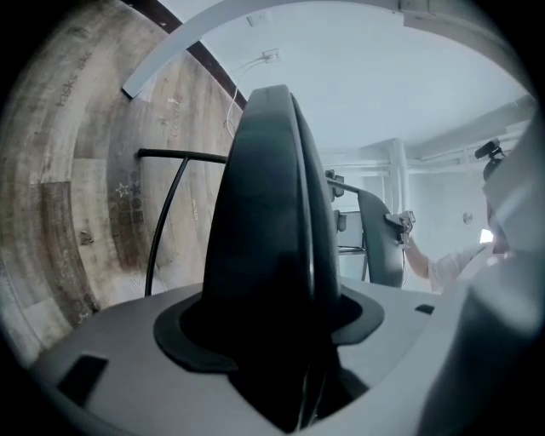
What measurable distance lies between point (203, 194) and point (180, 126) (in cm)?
30.4

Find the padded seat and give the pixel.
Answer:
(263, 212)

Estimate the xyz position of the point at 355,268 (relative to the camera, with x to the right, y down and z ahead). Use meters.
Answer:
(1.647, 1.024, 2.114)

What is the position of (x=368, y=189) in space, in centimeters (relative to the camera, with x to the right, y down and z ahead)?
(181.1, -49.2, 201.3)

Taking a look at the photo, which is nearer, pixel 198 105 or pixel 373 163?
pixel 198 105

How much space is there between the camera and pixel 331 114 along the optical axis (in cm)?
102.1

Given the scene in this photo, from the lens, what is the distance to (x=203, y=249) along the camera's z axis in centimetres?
51.8

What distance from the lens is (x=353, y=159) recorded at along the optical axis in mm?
1850

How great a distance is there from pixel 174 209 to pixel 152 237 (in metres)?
0.122

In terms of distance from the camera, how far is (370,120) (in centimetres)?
102.5

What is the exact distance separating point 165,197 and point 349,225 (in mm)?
2547

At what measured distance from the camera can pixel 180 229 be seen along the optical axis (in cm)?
41.1

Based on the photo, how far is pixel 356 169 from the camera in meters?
1.878

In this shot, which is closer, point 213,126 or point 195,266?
point 195,266

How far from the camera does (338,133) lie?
4.657 ft

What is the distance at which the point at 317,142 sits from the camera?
1750 mm

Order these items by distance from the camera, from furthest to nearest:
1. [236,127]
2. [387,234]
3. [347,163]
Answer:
[347,163] > [236,127] > [387,234]

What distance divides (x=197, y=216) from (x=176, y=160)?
0.777ft
